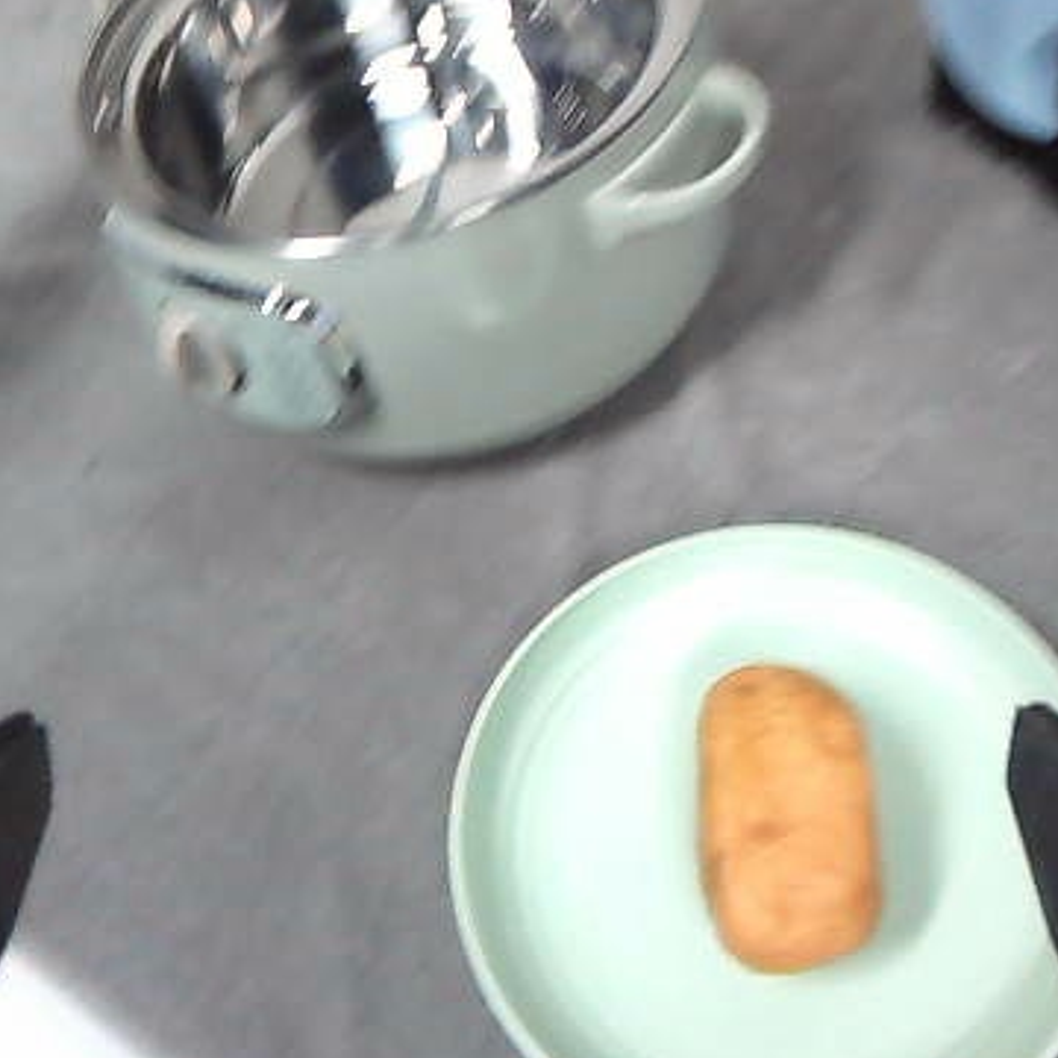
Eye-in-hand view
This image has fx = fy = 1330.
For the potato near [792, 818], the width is 5.1 cm.
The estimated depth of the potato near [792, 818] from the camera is 38.3 cm.
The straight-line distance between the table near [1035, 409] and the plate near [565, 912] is 25.5 cm.
